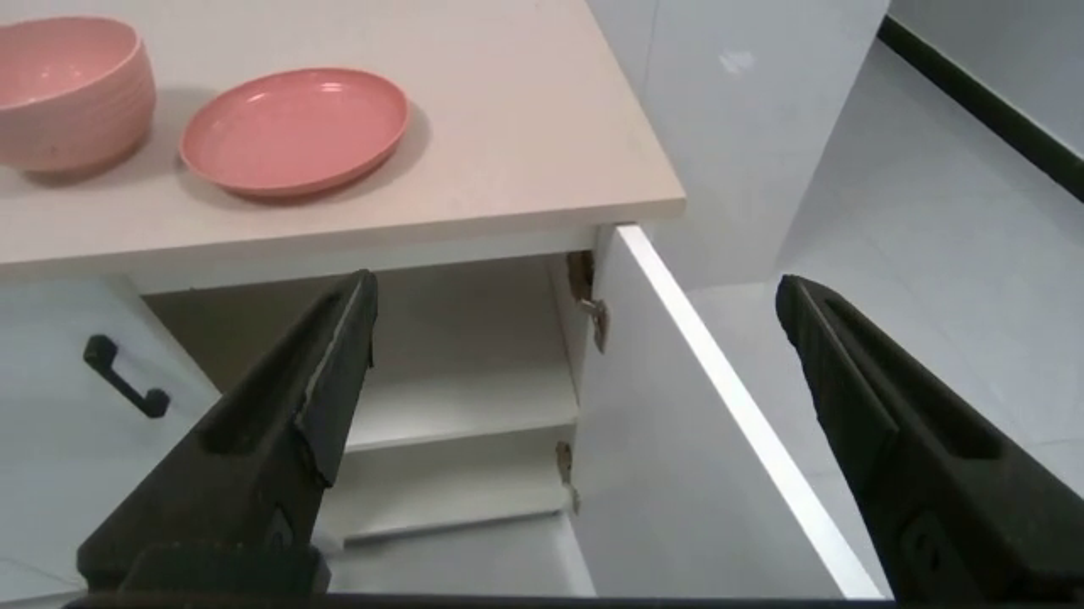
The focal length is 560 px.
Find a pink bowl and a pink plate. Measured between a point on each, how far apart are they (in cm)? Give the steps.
Pink bowl: at (95, 109), depth ≈ 37.3 cm
Pink plate: at (298, 129), depth ≈ 46.1 cm
Offset across the image ≈ 10.1 cm
Depth offset = 46.1 - 37.3 = 8.8 cm
Distance = sqrt(offset across the image^2 + depth offset^2) = sqrt(10.1^2 + 8.8^2) = 13.4 cm
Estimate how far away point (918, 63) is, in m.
1.950
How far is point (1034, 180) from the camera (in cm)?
160.6
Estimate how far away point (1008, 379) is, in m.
1.234
